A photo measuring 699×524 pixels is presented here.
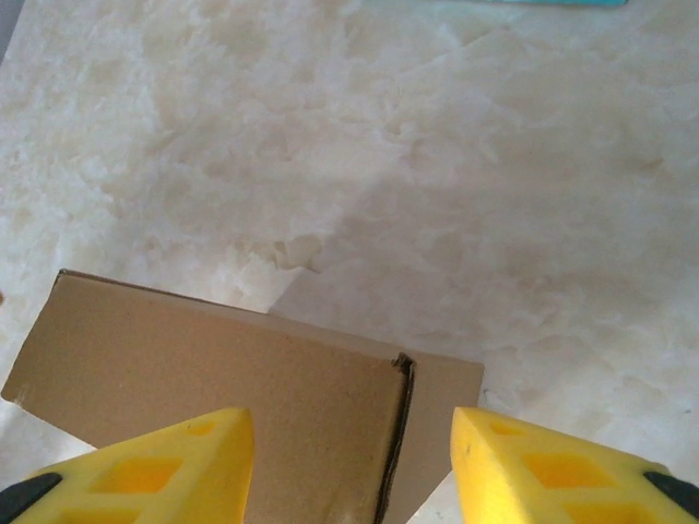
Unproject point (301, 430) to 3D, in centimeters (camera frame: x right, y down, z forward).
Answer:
(-1.3, 4.3, 11.3)

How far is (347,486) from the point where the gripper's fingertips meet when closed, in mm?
21

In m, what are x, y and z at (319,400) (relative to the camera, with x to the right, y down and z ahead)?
(-0.008, 0.035, 0.114)

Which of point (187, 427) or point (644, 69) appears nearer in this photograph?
point (187, 427)

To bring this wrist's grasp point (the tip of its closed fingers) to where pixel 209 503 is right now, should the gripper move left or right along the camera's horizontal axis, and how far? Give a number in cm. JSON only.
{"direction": "left", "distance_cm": 2.3}

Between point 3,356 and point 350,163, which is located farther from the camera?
point 3,356

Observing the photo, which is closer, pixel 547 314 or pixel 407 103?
pixel 547 314

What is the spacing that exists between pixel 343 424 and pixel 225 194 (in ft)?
0.91

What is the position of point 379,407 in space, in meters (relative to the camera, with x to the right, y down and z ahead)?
(0.007, 0.035, 0.107)

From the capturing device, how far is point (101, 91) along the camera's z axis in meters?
0.45

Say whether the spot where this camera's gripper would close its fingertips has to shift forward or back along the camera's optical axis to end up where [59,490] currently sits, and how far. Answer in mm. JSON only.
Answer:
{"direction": "back", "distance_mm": 34}

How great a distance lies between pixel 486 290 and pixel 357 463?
17.0 centimetres

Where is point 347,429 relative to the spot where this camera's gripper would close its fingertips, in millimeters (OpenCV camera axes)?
(-1, 6, 15)

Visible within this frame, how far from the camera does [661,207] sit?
0.738ft

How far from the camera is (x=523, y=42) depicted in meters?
0.28

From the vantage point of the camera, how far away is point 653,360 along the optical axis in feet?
0.70

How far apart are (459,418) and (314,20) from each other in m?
0.36

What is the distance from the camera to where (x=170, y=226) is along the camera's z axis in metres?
0.36

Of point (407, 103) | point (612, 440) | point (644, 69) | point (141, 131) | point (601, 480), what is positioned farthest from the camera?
point (141, 131)

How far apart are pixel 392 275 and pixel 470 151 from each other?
0.307ft

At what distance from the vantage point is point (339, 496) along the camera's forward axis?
0.339ft

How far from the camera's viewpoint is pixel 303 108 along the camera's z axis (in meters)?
0.34

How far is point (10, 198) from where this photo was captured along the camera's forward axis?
474 mm

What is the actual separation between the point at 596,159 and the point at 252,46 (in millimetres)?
292

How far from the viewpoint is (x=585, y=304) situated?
0.23 m

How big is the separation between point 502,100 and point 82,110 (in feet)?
1.41

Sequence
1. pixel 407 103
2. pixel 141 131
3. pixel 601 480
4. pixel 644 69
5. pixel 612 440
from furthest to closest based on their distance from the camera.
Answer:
pixel 141 131
pixel 407 103
pixel 644 69
pixel 612 440
pixel 601 480
